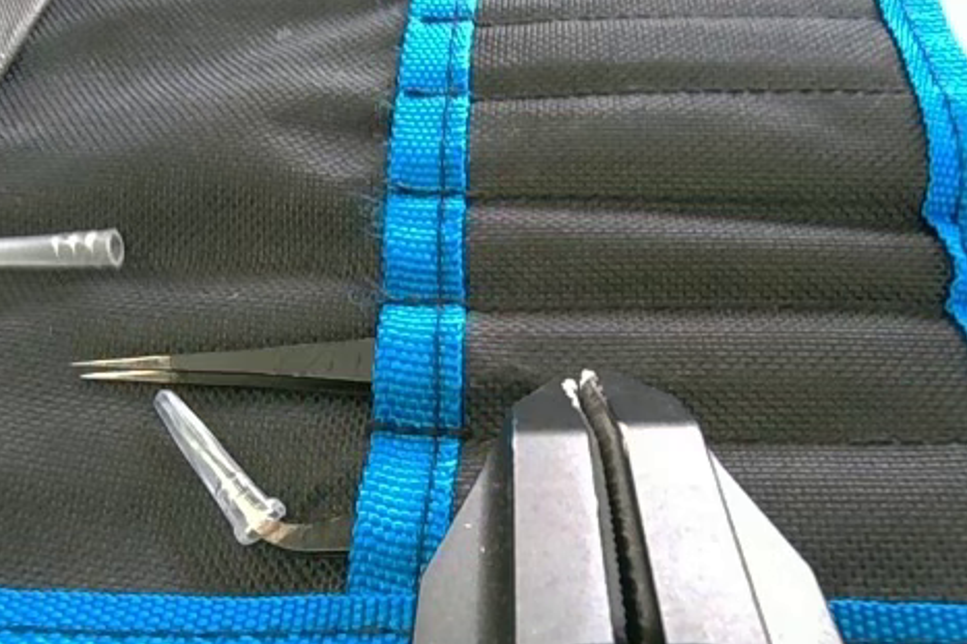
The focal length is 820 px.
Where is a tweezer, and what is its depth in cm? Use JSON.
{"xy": [340, 367], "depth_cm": 10.7}
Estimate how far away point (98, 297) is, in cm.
11.7
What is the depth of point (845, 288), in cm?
11.5
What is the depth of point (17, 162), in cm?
12.9
